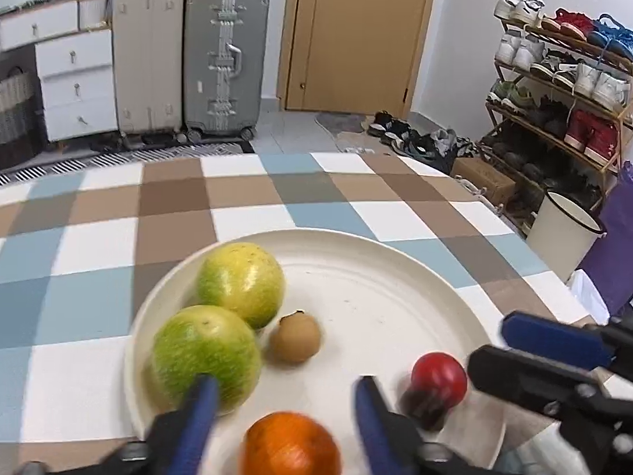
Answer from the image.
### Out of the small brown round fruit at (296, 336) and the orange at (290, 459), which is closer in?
The orange is closer.

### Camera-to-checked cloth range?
19.5 centimeters.

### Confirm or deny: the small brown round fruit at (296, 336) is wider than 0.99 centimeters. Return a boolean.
true

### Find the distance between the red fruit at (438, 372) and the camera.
16.2 centimeters or so.

